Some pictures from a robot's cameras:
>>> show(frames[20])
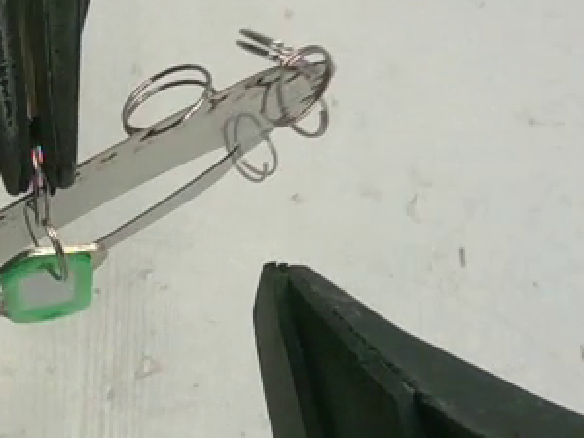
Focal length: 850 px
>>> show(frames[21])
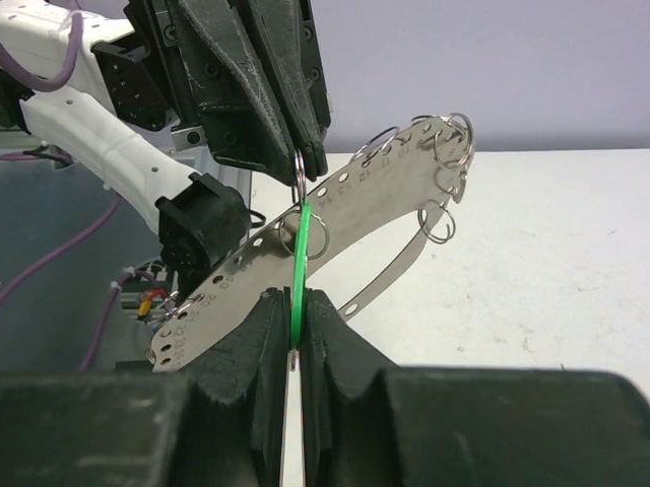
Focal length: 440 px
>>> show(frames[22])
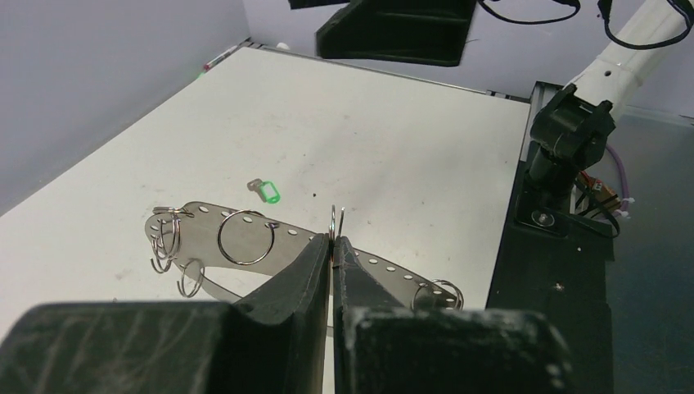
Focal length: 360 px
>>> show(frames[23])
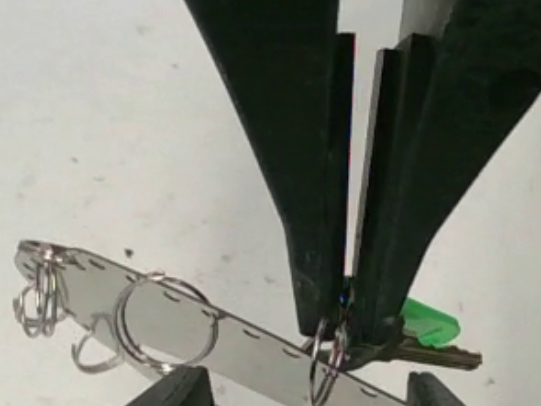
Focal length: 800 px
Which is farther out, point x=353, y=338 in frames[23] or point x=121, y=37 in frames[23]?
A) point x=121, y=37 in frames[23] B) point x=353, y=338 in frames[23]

A

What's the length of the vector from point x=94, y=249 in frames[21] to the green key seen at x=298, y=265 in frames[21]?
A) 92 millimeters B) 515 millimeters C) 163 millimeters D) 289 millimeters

B

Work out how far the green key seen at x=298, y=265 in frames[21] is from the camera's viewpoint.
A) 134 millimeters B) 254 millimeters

A

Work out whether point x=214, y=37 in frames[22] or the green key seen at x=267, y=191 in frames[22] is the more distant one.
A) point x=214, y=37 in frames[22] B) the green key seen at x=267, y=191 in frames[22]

A

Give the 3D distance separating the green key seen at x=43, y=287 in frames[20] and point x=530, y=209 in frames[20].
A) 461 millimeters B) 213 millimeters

A

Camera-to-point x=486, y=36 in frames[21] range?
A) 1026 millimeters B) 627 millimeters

B

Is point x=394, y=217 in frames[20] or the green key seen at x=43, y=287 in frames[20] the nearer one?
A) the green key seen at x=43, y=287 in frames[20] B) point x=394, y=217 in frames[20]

A

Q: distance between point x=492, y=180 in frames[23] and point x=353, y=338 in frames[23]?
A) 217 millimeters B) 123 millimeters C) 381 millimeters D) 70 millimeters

C

